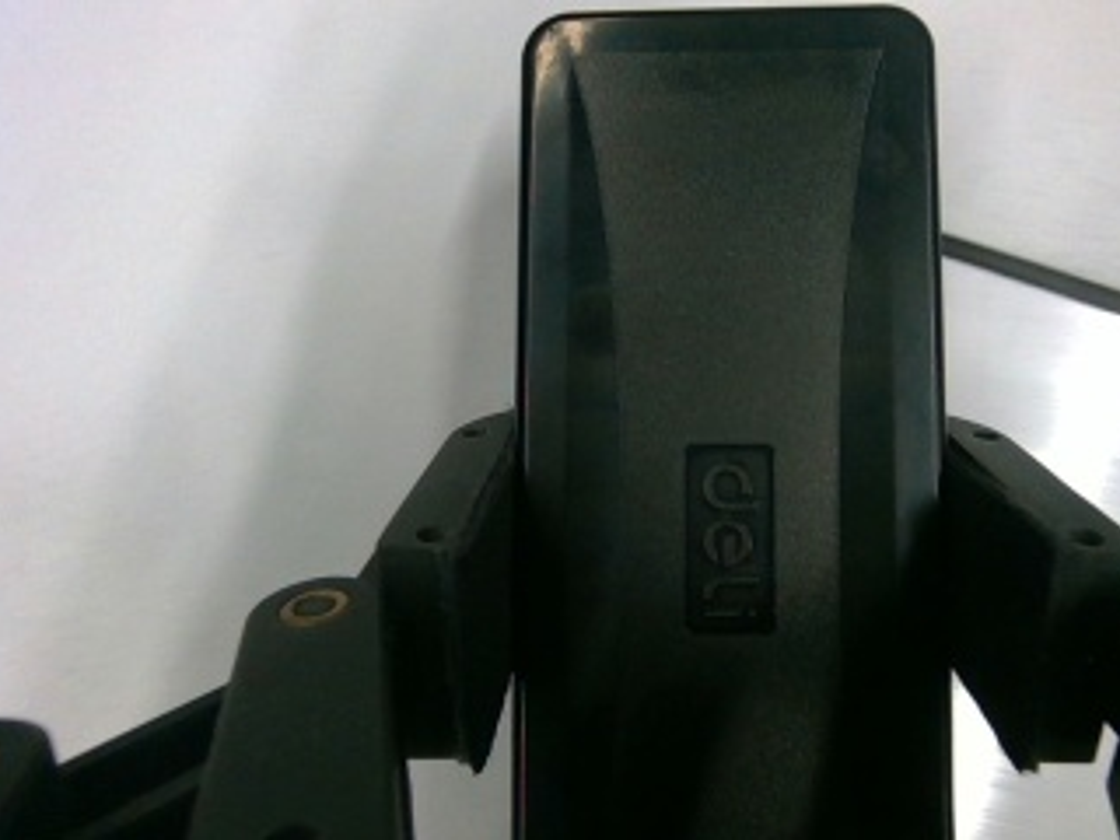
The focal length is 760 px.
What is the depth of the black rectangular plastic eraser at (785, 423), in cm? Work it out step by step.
Actual size ≈ 4.4 cm
Edge pixels: (523, 423), (939, 423)
Apparent size = 939 − 523 = 416 px
Distance = focal length × actual size / apparent size = 760 × 4.4 / 416 = 8.0 cm
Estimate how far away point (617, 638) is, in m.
0.08
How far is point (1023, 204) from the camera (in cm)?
12.4
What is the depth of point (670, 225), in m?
0.08
